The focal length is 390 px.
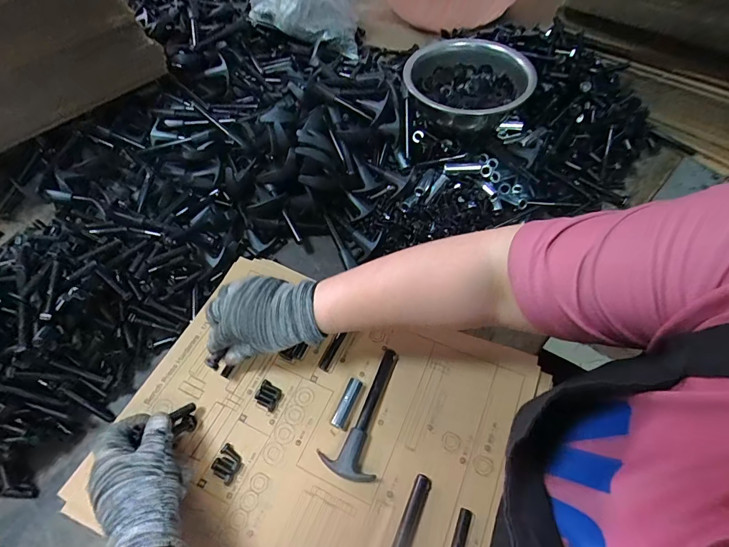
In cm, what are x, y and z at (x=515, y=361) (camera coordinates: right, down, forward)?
(15.9, 9.3, 41.8)

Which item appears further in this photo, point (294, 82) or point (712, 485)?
point (294, 82)

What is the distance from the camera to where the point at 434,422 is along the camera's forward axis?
0.390 m

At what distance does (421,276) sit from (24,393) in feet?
1.356

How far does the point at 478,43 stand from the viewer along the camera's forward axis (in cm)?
58.8

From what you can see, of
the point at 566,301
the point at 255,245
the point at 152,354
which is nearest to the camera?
the point at 566,301

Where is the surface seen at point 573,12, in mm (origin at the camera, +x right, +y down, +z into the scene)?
(311, -389, 587)

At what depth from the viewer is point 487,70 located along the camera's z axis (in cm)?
59.7

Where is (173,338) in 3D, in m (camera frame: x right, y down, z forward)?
(-0.237, 0.081, 0.489)

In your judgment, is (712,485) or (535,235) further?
(535,235)

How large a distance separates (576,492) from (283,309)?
26.1 cm

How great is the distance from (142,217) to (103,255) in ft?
0.229

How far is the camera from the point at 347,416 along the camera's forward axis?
0.395 meters

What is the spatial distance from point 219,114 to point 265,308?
0.476 metres

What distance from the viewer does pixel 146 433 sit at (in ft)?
1.123

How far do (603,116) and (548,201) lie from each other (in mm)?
167

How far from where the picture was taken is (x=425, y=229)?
540mm

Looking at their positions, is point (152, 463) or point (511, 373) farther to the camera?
point (511, 373)

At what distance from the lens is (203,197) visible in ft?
1.917

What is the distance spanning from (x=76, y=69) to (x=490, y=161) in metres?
0.648

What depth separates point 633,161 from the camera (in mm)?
608

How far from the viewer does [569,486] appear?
0.235 m

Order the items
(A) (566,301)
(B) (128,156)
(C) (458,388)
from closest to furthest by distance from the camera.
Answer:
(A) (566,301) → (C) (458,388) → (B) (128,156)
